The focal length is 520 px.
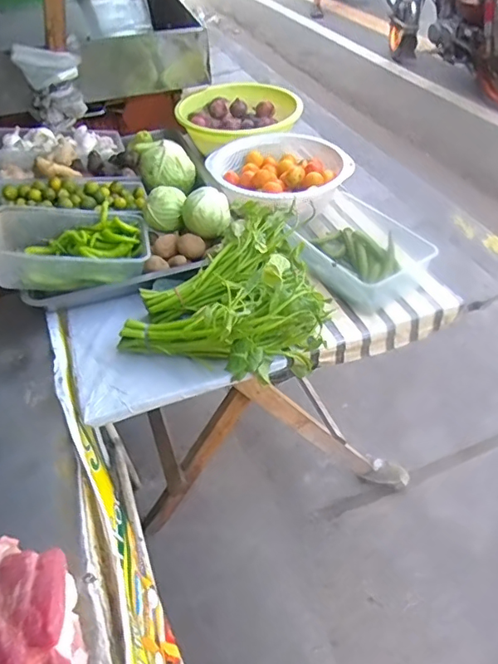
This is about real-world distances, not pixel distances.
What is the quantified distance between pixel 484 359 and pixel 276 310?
1197mm

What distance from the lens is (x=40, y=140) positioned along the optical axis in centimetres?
113.5

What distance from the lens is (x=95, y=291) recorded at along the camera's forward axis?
2.914 feet

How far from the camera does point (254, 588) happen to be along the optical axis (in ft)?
4.12

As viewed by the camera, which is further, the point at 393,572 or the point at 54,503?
the point at 393,572

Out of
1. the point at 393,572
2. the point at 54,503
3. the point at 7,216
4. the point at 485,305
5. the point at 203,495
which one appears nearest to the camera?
the point at 54,503

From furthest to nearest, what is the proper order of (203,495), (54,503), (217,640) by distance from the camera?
(203,495)
(217,640)
(54,503)

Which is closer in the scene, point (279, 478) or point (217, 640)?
point (217, 640)

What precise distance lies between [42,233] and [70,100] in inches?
16.82

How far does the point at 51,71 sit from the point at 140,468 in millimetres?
1024

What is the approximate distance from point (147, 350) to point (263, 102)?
2.671 ft

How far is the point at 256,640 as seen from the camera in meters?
1.17

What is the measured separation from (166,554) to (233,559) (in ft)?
0.55

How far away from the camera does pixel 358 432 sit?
64.20 inches

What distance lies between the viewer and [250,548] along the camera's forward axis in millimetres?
1333

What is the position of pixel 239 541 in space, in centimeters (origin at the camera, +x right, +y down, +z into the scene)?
(-2.5, 54.2, 134.5)

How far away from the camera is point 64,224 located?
36.45 inches

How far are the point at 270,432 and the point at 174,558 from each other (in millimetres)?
473

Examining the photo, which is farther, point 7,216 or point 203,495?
point 203,495

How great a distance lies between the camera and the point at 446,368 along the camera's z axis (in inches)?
66.19

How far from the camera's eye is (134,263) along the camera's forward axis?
2.852 ft

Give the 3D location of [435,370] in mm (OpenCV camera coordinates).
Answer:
(604, 125, 1685)

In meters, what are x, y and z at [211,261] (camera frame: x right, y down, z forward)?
(-0.063, -0.116, 0.861)
